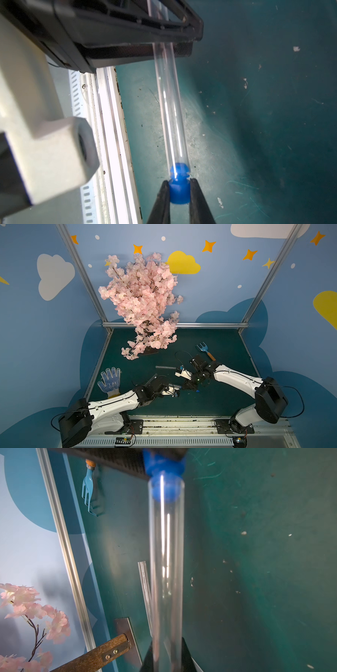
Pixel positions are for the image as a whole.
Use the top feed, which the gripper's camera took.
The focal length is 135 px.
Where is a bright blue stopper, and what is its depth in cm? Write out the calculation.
Position in the image: (179, 190)
Opposite edges: (168, 184), (189, 182)
Size in the image = √((189 − 168)² + (184 − 182)²) = 21 px
True size ≈ 1.4 cm
Distance = focal length × true size / size in the image = 135 × 1.4 / 21 = 9.0 cm
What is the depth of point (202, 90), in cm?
19.0
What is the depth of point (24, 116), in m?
0.056
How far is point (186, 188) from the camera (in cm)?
8.7
